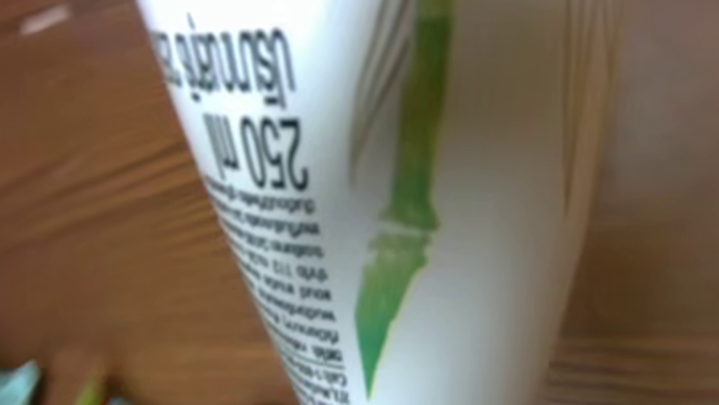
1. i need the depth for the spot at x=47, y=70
Depth: 38.1 centimetres.
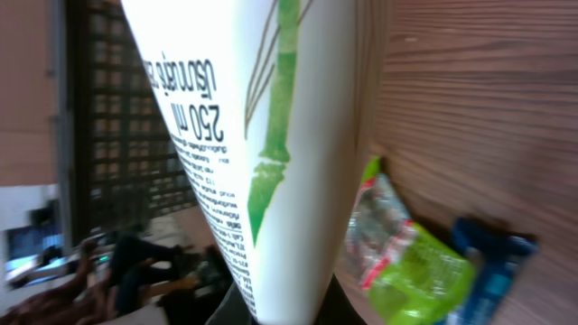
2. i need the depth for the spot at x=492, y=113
Depth: 25.7 centimetres.
